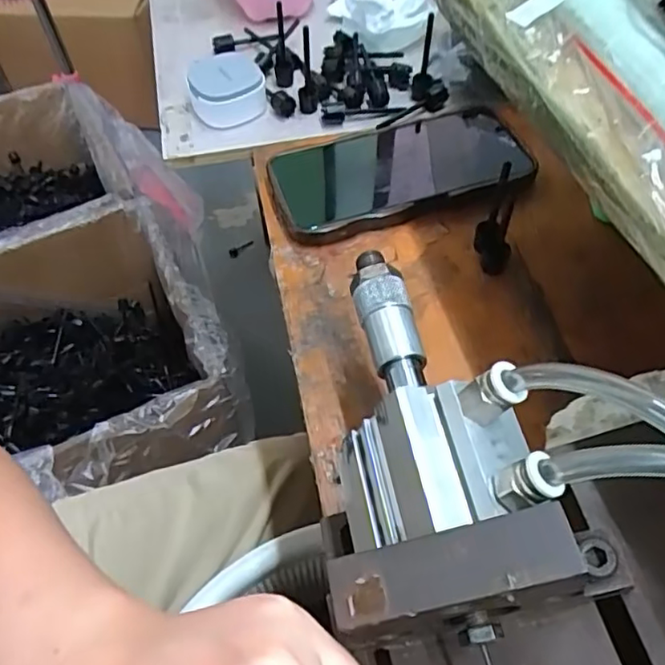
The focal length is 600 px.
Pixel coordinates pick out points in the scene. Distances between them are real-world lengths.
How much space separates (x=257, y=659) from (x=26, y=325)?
0.78 meters

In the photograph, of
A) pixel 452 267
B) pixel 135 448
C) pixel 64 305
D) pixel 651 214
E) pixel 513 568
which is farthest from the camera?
pixel 64 305

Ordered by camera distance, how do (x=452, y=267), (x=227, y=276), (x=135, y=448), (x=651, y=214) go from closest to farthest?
(x=651, y=214) → (x=452, y=267) → (x=135, y=448) → (x=227, y=276)

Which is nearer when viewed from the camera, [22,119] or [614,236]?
[614,236]

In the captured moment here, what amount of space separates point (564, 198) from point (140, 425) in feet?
1.42

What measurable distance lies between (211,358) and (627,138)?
1.611 ft

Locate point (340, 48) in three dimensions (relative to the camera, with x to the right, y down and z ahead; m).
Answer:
(0.006, -0.225, 0.472)

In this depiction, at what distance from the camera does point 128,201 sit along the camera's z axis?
76.3cm

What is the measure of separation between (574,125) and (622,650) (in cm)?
18.6

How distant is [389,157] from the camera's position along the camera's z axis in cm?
46.2

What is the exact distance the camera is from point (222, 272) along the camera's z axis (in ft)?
4.34

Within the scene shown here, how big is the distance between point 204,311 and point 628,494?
1.667 ft

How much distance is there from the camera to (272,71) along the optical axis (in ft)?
1.54

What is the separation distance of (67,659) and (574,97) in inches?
10.23

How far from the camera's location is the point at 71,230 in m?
0.75

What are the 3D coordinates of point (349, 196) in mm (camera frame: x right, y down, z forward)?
(13, -111, 486)

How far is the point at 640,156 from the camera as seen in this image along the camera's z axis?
20.5 cm

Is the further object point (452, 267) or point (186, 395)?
point (186, 395)

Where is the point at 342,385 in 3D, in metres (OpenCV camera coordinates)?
(0.005, 0.028, 0.318)

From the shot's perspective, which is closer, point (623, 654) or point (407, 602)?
point (407, 602)

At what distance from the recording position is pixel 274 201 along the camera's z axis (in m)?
0.39

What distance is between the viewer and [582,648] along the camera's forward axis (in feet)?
0.69

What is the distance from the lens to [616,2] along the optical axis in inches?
9.47
